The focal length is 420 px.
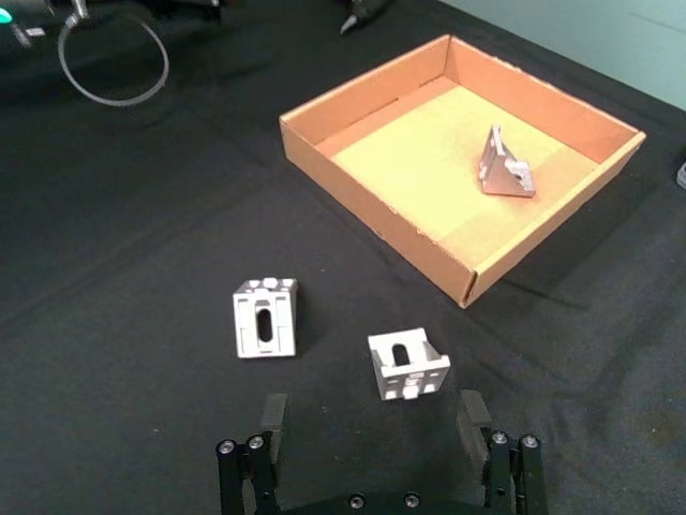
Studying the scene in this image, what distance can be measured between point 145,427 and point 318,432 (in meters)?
0.10

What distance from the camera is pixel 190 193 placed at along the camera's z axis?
1.125 ft

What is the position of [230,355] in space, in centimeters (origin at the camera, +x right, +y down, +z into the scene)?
(-6.9, 6.0, 26.0)

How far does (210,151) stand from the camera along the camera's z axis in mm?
372

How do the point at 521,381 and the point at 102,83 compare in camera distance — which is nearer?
the point at 521,381

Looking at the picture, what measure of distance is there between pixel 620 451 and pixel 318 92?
37.7 cm

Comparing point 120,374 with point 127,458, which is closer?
point 127,458

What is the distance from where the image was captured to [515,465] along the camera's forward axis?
130mm

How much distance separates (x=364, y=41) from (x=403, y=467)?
1.455 ft

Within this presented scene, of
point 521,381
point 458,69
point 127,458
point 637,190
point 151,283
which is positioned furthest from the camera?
point 458,69

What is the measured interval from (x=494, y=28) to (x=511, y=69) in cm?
15.8

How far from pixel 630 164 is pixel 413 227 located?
0.23 m

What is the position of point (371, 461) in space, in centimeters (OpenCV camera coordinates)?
(1.6, 10.9, 22.4)

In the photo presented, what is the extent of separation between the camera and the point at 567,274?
0.959 ft

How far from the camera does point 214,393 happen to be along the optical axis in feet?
0.81

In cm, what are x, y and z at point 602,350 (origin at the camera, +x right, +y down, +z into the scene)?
(16.2, 5.7, 25.9)

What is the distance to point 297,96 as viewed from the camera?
1.378 ft

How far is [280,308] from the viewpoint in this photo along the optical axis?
0.830ft

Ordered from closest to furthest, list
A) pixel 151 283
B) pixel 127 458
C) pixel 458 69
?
pixel 127 458 < pixel 151 283 < pixel 458 69

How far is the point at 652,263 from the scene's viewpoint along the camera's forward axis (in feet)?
0.98

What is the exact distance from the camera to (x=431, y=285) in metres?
0.29

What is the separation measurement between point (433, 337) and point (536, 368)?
0.06 m
